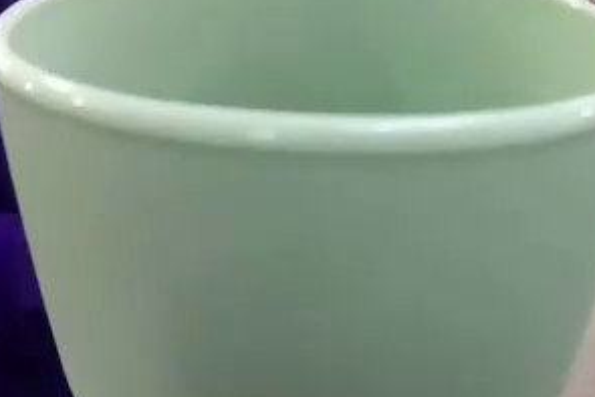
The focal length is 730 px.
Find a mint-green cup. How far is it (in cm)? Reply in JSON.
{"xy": [323, 186], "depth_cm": 5.4}
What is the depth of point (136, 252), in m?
0.06
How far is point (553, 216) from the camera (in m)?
0.06
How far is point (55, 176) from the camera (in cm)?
6.1
